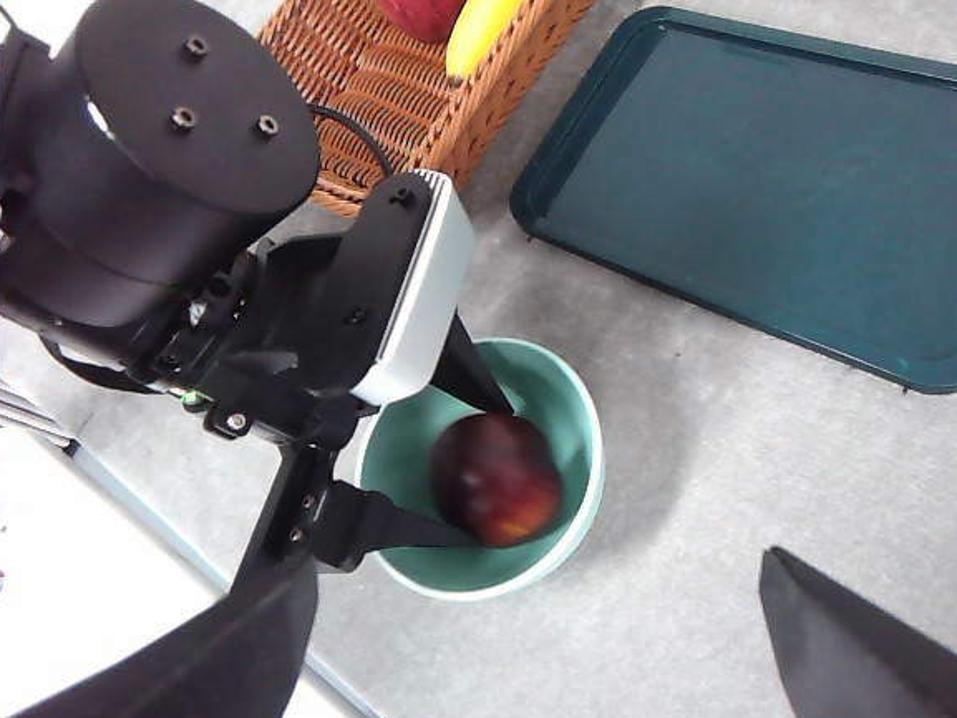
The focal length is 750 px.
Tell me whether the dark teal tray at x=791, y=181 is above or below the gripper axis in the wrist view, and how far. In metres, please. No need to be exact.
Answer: up by 0.03 m
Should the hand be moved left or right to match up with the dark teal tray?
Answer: right
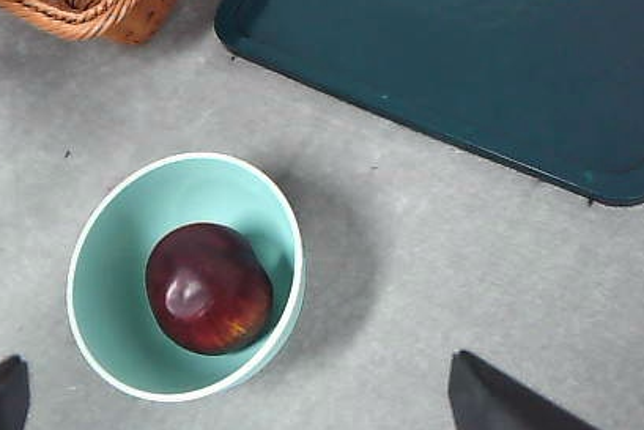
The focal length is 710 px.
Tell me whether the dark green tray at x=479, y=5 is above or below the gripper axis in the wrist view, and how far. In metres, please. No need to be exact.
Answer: up by 0.03 m
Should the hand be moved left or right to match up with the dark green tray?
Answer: right
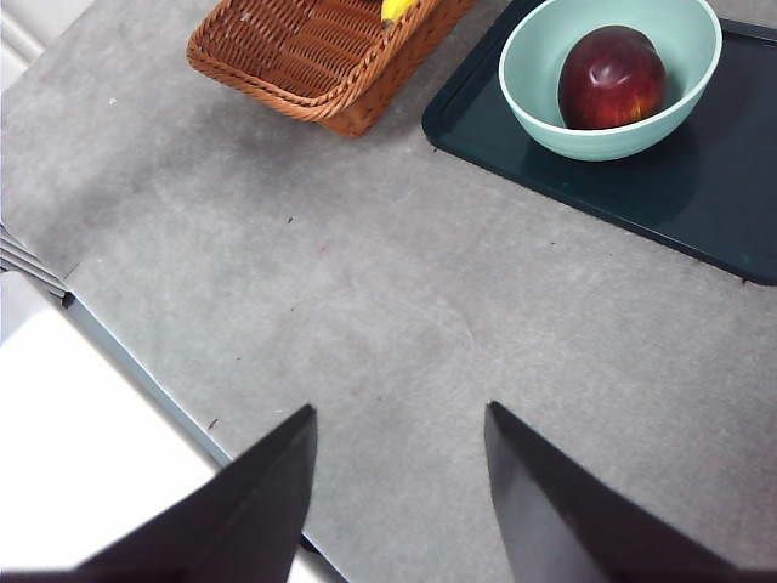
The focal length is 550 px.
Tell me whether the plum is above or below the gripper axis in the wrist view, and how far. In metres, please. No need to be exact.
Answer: up by 0.07 m
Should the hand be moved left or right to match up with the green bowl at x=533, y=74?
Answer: right
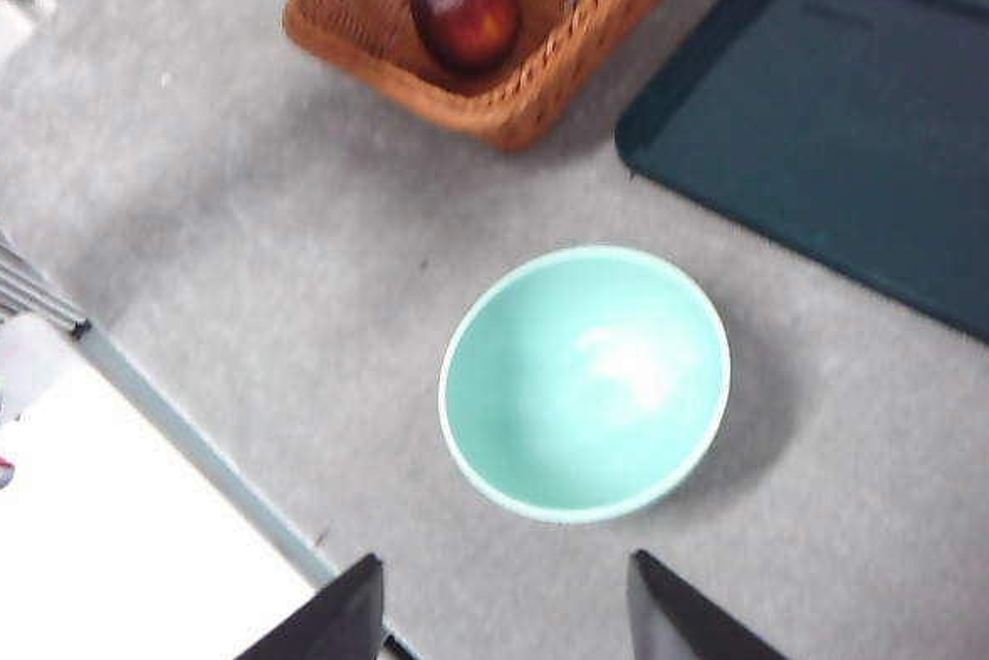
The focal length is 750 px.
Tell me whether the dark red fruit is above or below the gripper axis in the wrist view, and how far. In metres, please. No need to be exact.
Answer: up by 0.11 m
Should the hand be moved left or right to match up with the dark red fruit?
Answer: left
